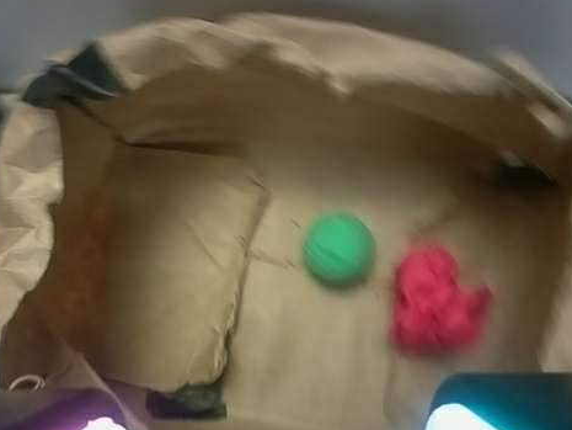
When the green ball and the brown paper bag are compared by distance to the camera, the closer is the green ball.
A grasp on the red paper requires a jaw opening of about 4.7 cm.
